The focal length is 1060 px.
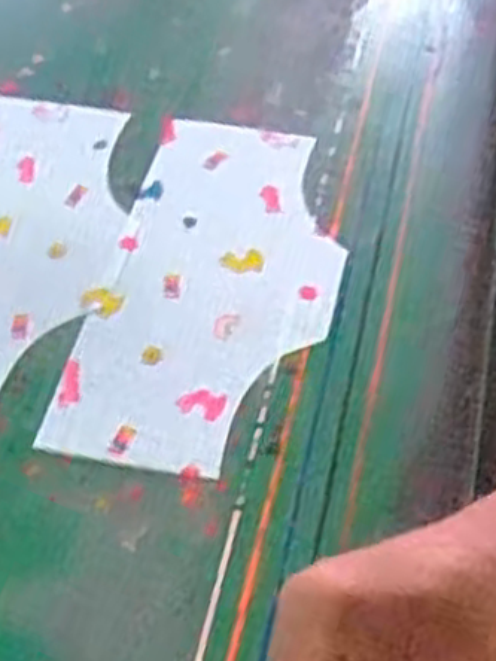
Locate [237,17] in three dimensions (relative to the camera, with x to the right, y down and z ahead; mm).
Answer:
(-10, -273, 931)

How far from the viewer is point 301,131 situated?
82.4 centimetres

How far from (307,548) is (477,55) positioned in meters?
0.479

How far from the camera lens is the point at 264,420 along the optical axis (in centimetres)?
64.9

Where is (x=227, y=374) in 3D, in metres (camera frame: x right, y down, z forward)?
(-0.014, 0.028, 0.671)

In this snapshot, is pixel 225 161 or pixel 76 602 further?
pixel 225 161

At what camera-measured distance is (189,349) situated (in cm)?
68.6

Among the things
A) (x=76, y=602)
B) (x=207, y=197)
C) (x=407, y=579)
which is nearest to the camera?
(x=407, y=579)

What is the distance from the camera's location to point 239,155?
2.654ft

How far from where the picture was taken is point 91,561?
0.599m

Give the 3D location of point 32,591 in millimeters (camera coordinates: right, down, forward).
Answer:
(-123, 149, 593)

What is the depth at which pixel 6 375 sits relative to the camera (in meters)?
0.677

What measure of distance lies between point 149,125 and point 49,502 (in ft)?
1.143

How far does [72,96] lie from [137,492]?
1.260 feet

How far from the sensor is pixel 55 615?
0.584m

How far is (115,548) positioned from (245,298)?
0.655 ft

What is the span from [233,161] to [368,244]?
0.136 meters

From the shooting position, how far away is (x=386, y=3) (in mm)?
938

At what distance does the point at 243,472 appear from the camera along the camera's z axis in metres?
0.626

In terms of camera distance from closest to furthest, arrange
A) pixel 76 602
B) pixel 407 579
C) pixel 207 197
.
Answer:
pixel 407 579
pixel 76 602
pixel 207 197

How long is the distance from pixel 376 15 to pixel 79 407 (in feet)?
1.516

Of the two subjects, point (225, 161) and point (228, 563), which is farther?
point (225, 161)

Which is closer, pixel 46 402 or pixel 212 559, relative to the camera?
pixel 212 559
